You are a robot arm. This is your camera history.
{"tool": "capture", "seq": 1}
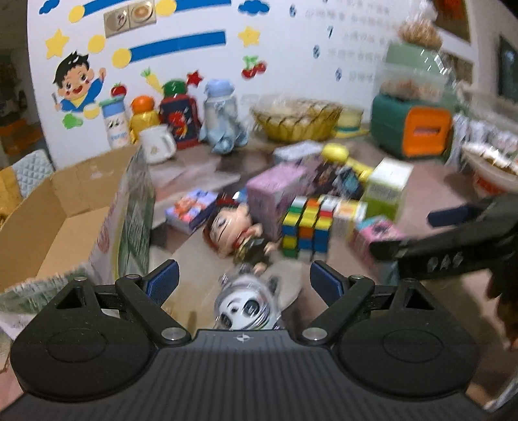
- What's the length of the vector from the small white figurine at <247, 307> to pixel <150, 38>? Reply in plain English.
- Best guess: 75.1 cm.
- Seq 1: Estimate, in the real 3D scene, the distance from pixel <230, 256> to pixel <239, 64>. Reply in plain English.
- Roughly 61.0 cm in a straight line.
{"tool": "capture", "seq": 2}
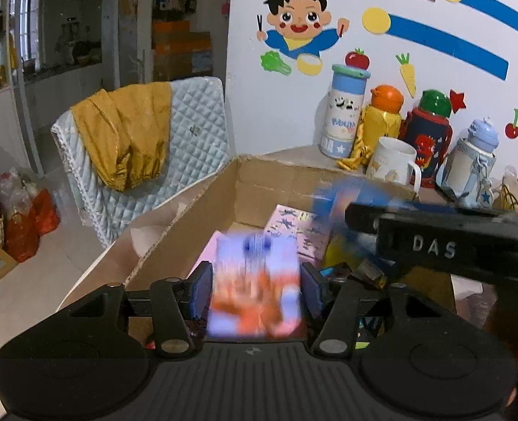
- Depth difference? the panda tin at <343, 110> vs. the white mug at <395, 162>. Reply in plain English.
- 6.4 cm farther.
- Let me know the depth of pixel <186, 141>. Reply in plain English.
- Roughly 56.3 cm.
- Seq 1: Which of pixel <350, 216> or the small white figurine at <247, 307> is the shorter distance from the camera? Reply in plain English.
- Going with the small white figurine at <247, 307>.
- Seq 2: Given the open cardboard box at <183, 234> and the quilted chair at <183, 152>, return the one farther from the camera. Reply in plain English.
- My answer is the quilted chair.
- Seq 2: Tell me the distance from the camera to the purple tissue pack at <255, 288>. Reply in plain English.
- That's 11.8 cm.
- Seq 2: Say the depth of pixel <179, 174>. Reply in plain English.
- It's roughly 57.0 cm from the lens.
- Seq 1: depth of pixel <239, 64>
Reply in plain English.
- Pixel <239, 64> sits about 64.6 cm away.
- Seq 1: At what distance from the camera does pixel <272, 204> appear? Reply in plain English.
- Looks like 26.8 cm.
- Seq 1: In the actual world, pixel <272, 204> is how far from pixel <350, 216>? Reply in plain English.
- Looks like 9.5 cm.
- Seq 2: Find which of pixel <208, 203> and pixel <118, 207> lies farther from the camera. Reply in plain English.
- Pixel <118, 207> is deeper.
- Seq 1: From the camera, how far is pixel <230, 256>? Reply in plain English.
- The camera is 28.2 cm from pixel <230, 256>.
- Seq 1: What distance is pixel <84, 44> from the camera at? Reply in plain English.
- The camera is 50.1 cm from pixel <84, 44>.
